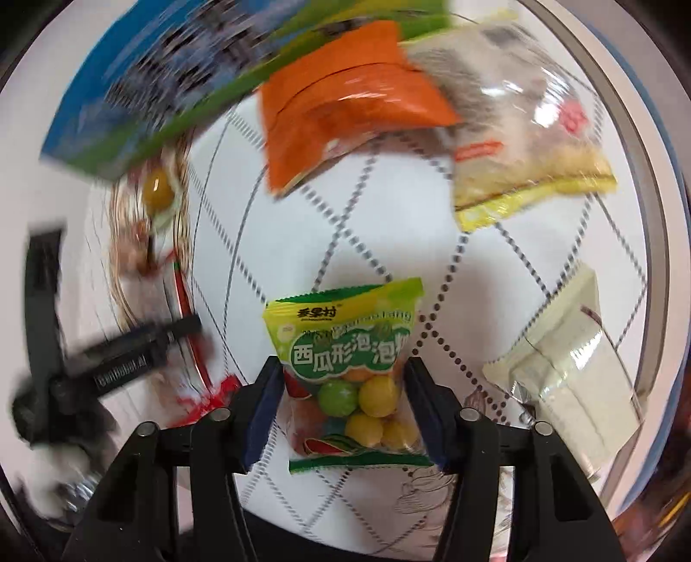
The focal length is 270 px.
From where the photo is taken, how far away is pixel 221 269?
17.3 centimetres

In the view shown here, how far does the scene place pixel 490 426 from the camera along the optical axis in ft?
0.210

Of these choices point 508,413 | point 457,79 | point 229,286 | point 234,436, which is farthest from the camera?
point 229,286

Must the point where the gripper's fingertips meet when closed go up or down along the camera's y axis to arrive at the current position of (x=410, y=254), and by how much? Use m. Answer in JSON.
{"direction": "up", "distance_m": 0.054}

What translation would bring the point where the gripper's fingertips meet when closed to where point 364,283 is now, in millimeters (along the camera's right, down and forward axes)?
(8, -40, 4)

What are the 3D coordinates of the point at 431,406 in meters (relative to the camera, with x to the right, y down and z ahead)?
(0.030, 0.039, 0.082)

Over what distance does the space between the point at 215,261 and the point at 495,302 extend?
0.180 metres

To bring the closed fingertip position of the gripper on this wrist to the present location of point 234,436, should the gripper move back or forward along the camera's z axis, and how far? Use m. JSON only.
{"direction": "back", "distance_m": 0.062}

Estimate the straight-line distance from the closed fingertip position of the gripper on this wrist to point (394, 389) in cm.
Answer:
3.1

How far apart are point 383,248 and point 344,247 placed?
21 mm

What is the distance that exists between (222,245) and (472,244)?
158 mm

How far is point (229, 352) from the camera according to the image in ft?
0.566

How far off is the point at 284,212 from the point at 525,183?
132 mm

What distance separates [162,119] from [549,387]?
318 millimetres

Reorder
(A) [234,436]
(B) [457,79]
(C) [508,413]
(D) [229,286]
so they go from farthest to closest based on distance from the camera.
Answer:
(D) [229,286] > (C) [508,413] > (B) [457,79] > (A) [234,436]

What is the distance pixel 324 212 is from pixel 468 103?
96 mm

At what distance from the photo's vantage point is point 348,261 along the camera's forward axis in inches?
5.37

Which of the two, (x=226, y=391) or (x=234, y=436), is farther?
(x=226, y=391)

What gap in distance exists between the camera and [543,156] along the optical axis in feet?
0.282

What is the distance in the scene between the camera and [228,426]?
6.9cm

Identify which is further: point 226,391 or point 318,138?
point 226,391

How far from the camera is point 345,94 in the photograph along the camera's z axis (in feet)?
0.342

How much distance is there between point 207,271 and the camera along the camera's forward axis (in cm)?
18.0

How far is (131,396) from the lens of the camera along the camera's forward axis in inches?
10.56

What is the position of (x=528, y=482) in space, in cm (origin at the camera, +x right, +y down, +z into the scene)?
(5.2, 5.4, 4.7)

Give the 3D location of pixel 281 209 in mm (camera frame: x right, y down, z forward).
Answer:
(-38, -48, 150)

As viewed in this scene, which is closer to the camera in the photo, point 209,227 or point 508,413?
point 508,413
